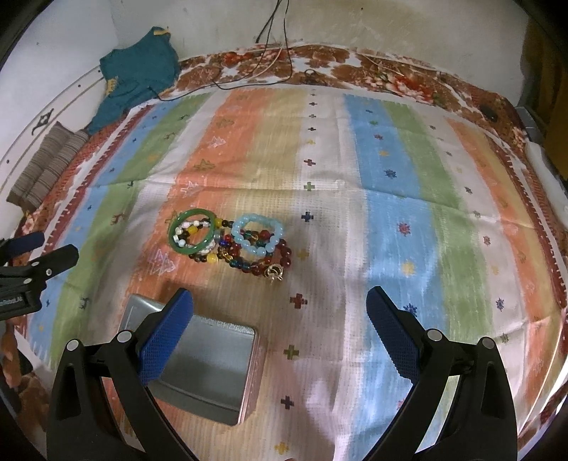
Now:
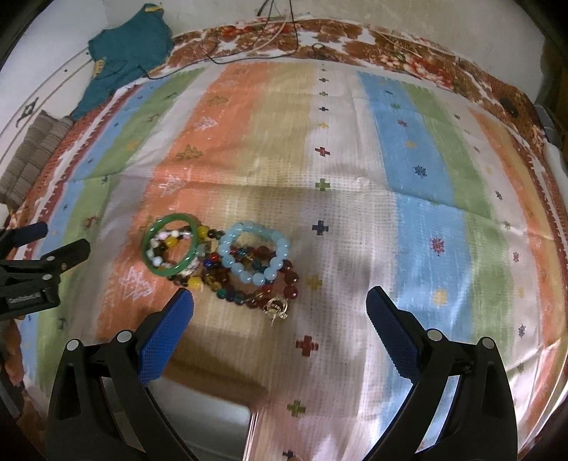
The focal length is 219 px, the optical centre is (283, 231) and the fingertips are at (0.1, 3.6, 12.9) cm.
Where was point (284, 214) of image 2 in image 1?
[280, 208]
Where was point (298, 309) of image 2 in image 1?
[291, 274]
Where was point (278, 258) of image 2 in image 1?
[275, 237]
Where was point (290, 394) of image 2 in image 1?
[286, 340]
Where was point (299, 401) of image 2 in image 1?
[293, 345]
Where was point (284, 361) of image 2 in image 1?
[281, 314]
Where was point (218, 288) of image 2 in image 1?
[231, 259]
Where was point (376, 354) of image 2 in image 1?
[355, 310]
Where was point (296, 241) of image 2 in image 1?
[289, 226]
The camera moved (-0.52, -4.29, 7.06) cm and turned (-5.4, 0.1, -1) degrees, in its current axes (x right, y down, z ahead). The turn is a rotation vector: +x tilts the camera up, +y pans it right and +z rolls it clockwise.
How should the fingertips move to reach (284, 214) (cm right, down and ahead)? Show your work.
In image 1: (280, 208)
Lens distortion: small
Without the rotation = (280, 208) rotated by (5.4, -0.1, 1) degrees = (280, 187)
Parallax in y = 187 - 214 = -27 px
Pixels from centre = 187 - 231 = -44 px
Depth = (focal length · move down - pixels from centre · move ahead) / parallax = (219 · (-4.29) - (-44) · 7.06) / (-27) = (-939.51 - (-310.64)) / (-27) = -628.87 / (-27) = 23.3 cm
Right of the camera = (x - centre x) · depth / focal length = (284 - 283) · 23.3 / 219 = 0.1 cm
Down from the camera = (y - centre y) · depth / focal length = (214 - 231) · 23.3 / 219 = -1.8 cm
From the fingertips = (right, down, depth) - fingertips = (0.1, -1.8, 23.3) - (0.1, 3.6, 12.9) = (0.0, -5.4, 10.4) cm
Between the fingers? no
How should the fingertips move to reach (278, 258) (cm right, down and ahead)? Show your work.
In image 1: (275, 237)
Lens distortion: small
Without the rotation = (275, 237) rotated by (5.4, -0.1, 1) degrees = (275, 216)
Parallax in y = 216 - 258 = -42 px
Pixels from centre = 216 - 231 = -15 px
Depth = (focal length · move down - pixels from centre · move ahead) / parallax = (219 · (-4.29) - (-15) · 7.06) / (-42) = (-939.51 - (-105.9)) / (-42) = -833.61 / (-42) = 19.8 cm
Right of the camera = (x - centre x) · depth / focal length = (278 - 283) · 19.8 / 219 = -0.5 cm
Down from the camera = (y - centre y) · depth / focal length = (258 - 231) · 19.8 / 219 = 2.4 cm
From the fingertips = (right, down, depth) - fingertips = (-0.5, 2.4, 19.8) - (0.1, 3.6, 12.9) = (-0.6, -1.2, 6.9) cm
Between the fingers? no
